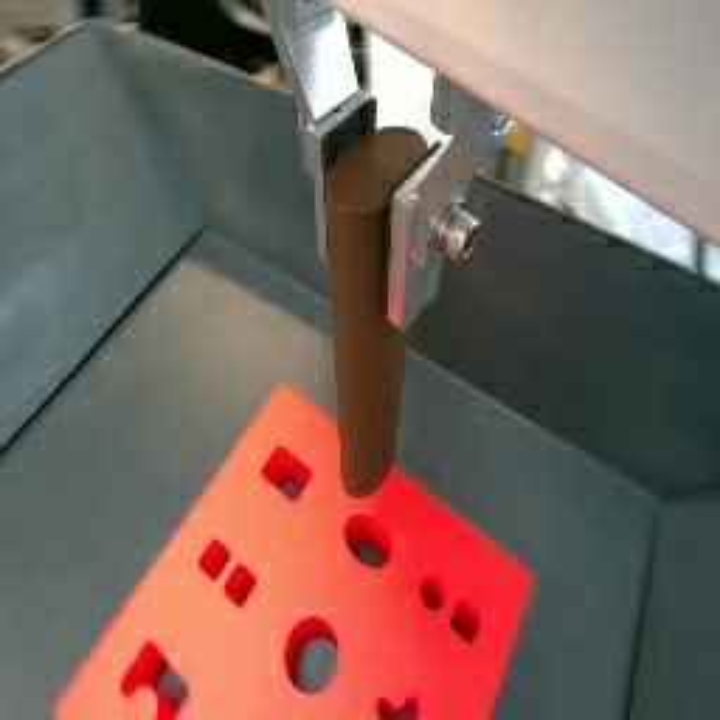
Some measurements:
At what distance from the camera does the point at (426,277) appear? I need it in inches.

5.1

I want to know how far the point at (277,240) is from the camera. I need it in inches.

19.4

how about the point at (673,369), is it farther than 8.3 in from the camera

yep

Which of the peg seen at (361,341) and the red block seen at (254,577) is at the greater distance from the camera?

red block

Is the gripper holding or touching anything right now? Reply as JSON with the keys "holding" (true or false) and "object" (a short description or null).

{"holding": true, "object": "brown cylindrical peg"}

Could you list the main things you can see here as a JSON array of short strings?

["metal gripper fingers", "brown cylindrical peg", "red board with holes", "gray bin"]

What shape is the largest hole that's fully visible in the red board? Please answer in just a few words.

Round or oval

